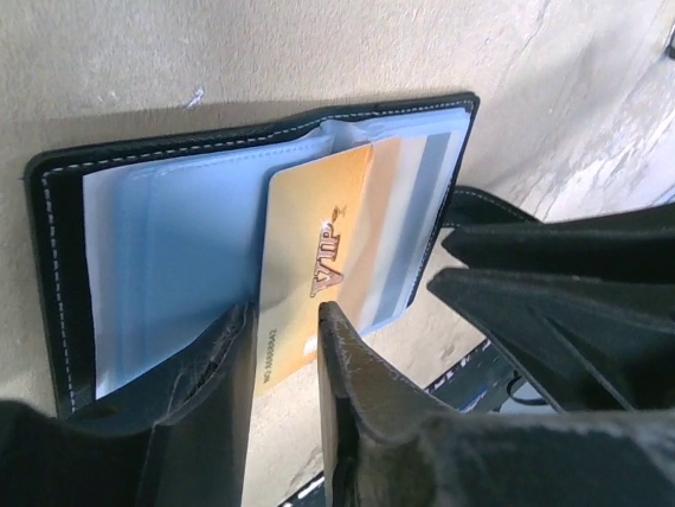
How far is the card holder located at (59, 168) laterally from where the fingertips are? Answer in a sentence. The off-center distance of the card holder located at (59, 168) from the gripper centerline is 43 millimeters to the left.
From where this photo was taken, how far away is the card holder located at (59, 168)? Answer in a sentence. Relative to the camera, the card holder located at (59, 168) sits at a depth of 101 millimeters.
